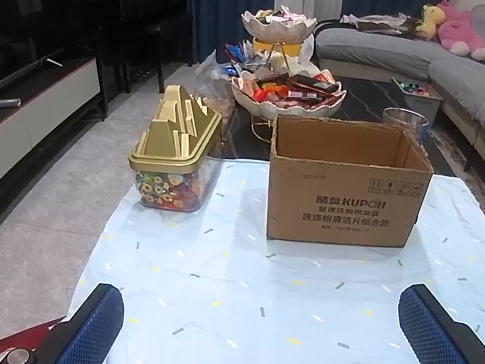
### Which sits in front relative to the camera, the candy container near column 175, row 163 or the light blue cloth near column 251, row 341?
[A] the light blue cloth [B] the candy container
[A]

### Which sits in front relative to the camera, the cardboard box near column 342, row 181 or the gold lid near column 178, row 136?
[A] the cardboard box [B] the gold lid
[A]

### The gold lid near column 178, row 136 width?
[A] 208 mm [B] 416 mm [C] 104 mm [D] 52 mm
[C]

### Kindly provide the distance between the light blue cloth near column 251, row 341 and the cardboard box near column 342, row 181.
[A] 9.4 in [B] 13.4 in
[A]

